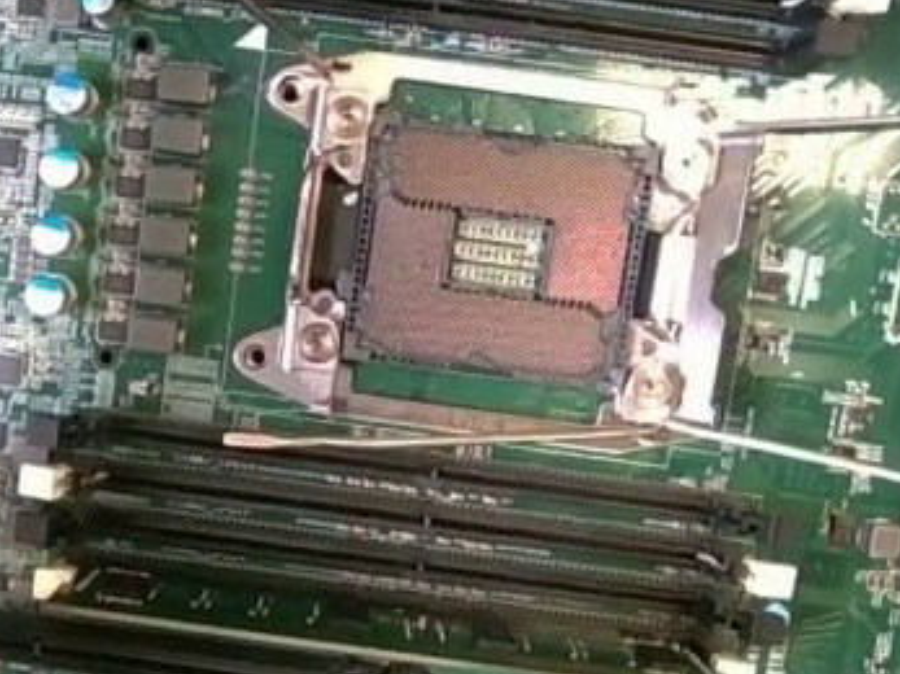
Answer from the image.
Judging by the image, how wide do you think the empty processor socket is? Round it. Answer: Approximately 6 cm
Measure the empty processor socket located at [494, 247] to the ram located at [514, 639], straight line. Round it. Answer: Approximately 8 cm
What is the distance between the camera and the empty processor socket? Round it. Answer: Approximately 21 cm
